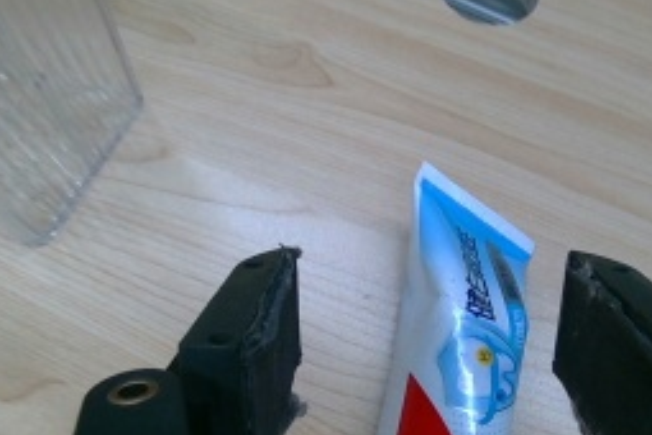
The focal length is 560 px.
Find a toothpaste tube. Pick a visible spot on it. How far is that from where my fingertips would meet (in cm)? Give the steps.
Where the fingertips would meet: at (429, 306), depth ≈ 11.2 cm
Toothpaste tube: at (456, 400), depth ≈ 15.6 cm
Forward = object depth - fingertip depth = 15.6 - 11.2 = 4.4 cm
Right of the fingertips ≈ 1.1 cm
Down from the fingertips ≈ 2.9 cm
Total distance = sqrt(forward^2 + right^2 + down^2) = sqrt(4.4^2 + 1.1^2 + 2.9^2) = 5.4 cm
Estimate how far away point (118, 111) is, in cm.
22.1
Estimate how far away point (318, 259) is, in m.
0.21
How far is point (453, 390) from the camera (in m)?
0.16
